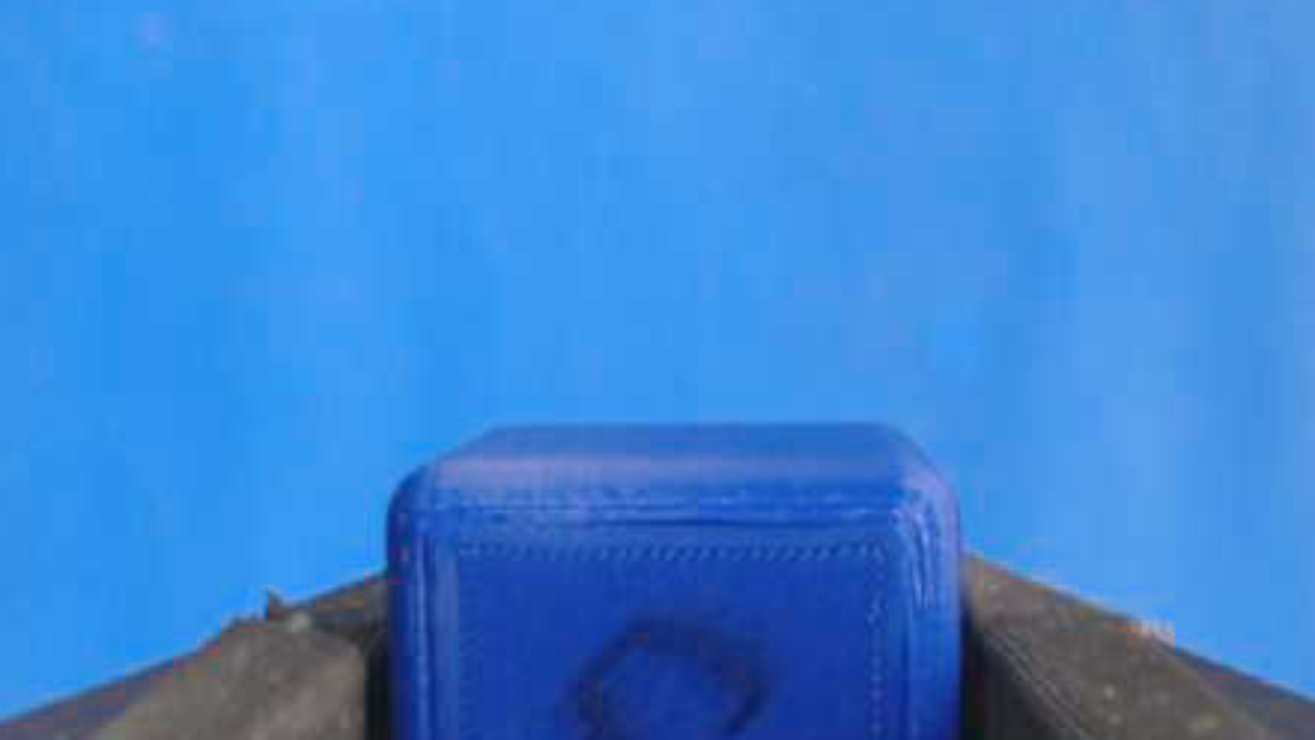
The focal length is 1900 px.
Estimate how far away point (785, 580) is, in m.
0.127
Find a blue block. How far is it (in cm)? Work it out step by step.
Location: (681, 640)
Edges: (395, 731), (955, 731)
Size in pixels = 955 - 395 = 560 px
True size ~ 3.8 cm
Depth = focal length * true size / size in pixels = 1900 * 3.8 / 560 = 12.9 cm
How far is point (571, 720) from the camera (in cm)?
12.9
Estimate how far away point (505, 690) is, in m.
0.128
